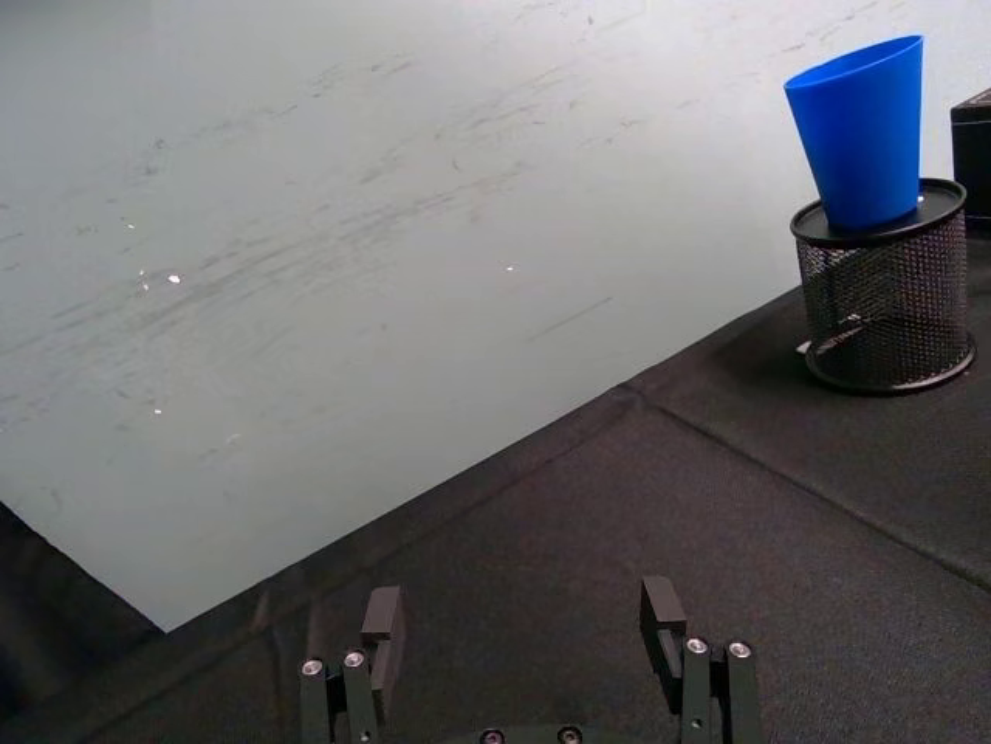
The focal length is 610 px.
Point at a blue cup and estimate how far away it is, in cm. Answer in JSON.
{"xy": [863, 127], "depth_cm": 29.9}
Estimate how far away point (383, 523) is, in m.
0.427
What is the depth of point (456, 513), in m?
0.407
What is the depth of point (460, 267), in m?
0.684
